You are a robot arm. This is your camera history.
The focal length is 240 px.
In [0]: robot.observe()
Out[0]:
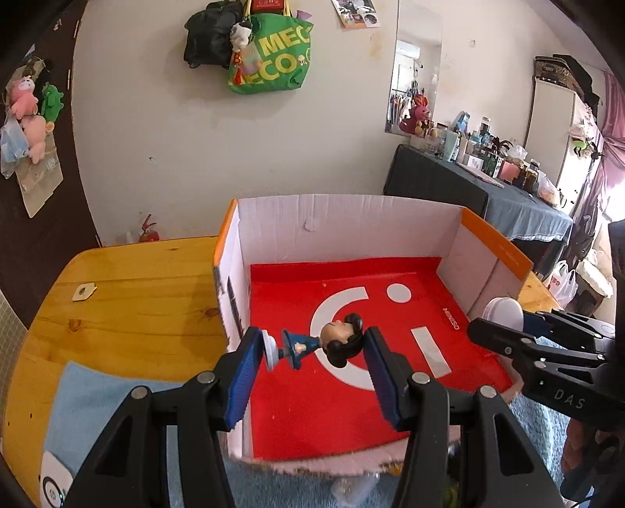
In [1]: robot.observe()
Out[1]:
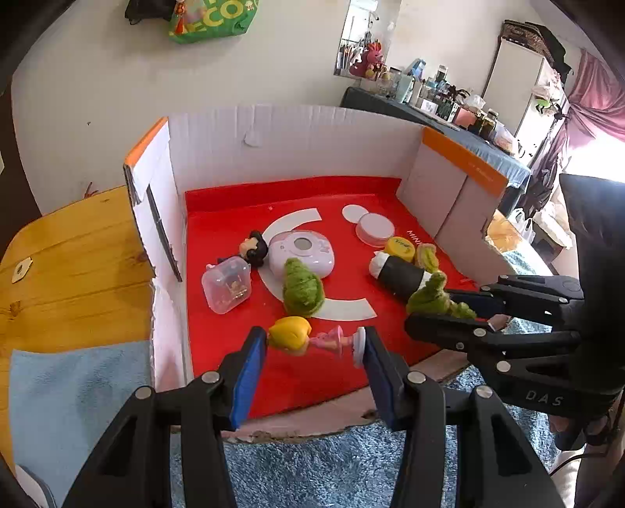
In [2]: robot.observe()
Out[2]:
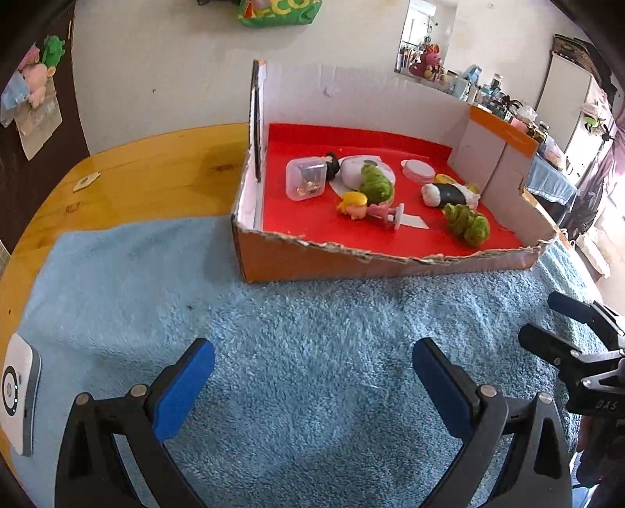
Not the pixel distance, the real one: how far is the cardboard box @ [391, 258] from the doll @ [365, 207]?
Straight-line distance, the cardboard box @ [391, 258] to the doll @ [365, 207]: 7.8cm.
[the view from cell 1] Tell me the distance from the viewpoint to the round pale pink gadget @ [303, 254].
The camera sees the round pale pink gadget @ [303, 254] at a depth of 17.5cm.
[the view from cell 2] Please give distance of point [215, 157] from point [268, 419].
The distance of point [215, 157] from point [268, 419] is about 27.4cm.
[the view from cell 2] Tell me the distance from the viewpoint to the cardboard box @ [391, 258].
The distance between the lens and the cardboard box @ [391, 258] is 10.5cm.
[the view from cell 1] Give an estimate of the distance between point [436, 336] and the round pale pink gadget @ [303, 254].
Straight-line distance, point [436, 336] to the round pale pink gadget @ [303, 254]: 10.7cm.
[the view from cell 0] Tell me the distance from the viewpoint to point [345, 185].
Seen from the camera, point [345, 185] lies at a depth of 125.7cm.
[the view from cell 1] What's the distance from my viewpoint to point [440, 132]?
Point [440, 132] has a depth from the camera of 63.8cm.
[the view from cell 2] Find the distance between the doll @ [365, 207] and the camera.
By my estimate, the doll @ [365, 207] is 17.1cm from the camera.
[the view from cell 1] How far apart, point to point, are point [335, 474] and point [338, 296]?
Taking depth into account, point [335, 474] and point [338, 296] are 12.9cm apart.
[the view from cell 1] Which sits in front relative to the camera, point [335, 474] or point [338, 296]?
Measured from the camera, the closer of point [335, 474] and point [338, 296] is point [335, 474].
